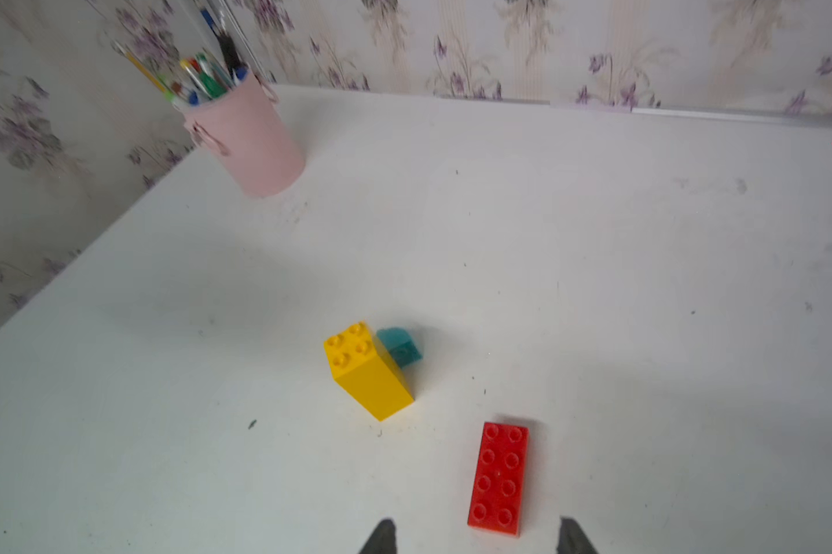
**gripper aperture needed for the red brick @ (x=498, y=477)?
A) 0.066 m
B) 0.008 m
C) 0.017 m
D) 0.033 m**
D) 0.033 m

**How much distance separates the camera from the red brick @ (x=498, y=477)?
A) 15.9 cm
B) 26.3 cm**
B) 26.3 cm

